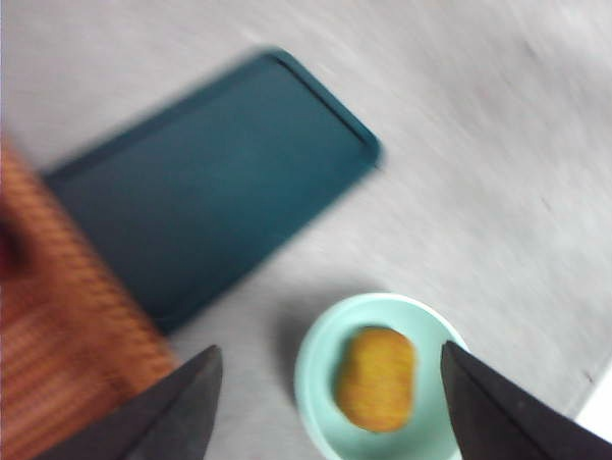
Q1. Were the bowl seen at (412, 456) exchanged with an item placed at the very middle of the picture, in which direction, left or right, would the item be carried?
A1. right

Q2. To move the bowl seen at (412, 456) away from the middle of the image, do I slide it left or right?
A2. right

